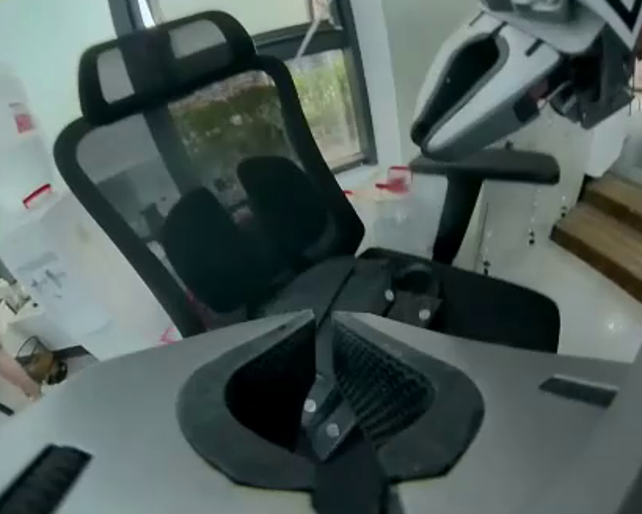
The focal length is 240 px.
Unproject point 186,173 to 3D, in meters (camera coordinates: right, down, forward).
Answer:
(-0.251, -0.144, 0.381)

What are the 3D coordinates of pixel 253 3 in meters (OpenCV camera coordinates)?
(-0.325, -1.133, 0.671)

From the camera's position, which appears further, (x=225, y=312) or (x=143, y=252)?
(x=225, y=312)

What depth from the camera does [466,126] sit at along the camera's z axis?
0.361 ft

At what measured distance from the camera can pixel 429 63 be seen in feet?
1.624

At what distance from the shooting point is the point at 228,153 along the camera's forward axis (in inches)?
16.31

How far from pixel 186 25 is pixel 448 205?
2.105ft

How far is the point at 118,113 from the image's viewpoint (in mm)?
294

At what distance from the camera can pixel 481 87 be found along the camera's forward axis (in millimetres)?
98

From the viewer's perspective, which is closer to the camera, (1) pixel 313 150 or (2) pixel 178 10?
(1) pixel 313 150

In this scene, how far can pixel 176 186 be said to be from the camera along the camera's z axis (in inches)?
14.73

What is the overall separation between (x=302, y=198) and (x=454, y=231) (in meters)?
0.326

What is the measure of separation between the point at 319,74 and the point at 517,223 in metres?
1.118

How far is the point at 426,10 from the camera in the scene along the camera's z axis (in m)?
0.378

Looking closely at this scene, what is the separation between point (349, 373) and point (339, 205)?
0.464 metres

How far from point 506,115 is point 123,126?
535 mm

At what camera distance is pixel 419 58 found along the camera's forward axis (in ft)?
1.694

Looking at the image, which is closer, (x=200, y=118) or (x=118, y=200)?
(x=118, y=200)

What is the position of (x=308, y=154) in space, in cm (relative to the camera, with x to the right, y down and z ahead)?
(-2.9, -22.5, 48.9)

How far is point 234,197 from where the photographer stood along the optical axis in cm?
42.3

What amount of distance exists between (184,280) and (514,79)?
0.477 metres
